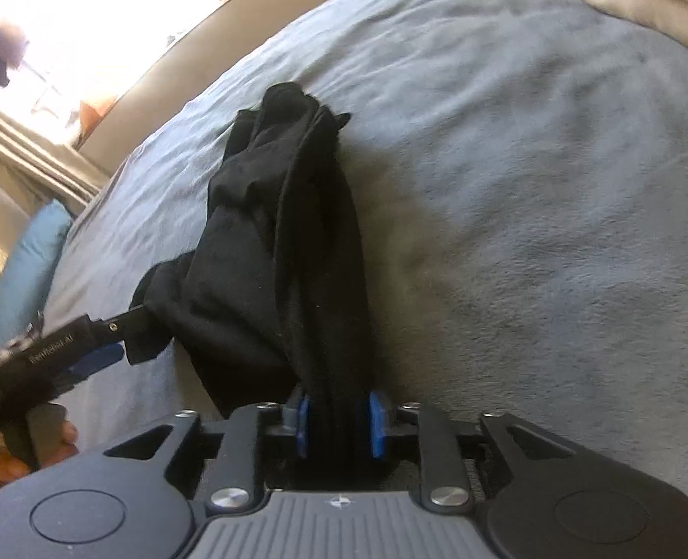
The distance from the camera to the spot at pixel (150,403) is 10.8 inches.
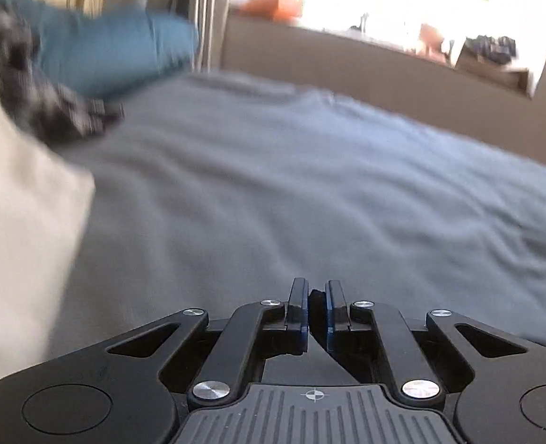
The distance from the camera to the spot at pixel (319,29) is 51.6 inches.
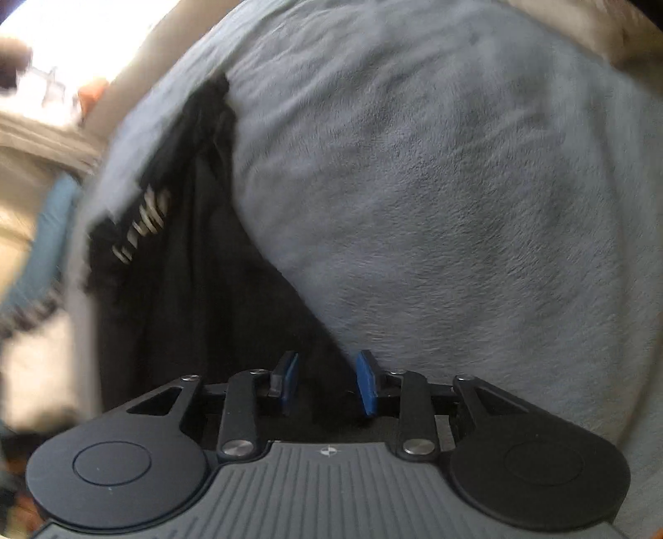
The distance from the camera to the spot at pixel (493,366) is 4.9 inches.
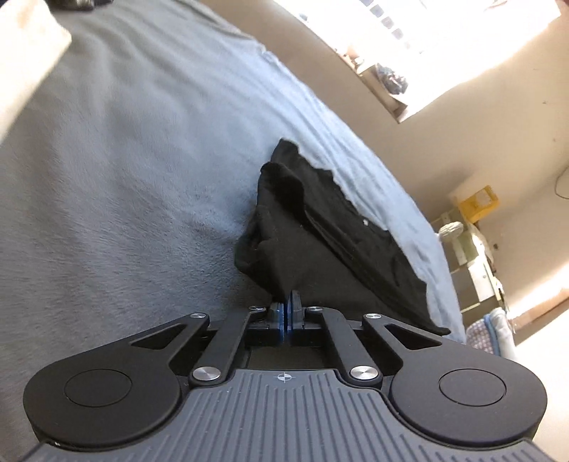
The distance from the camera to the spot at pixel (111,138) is 7.3 inches.
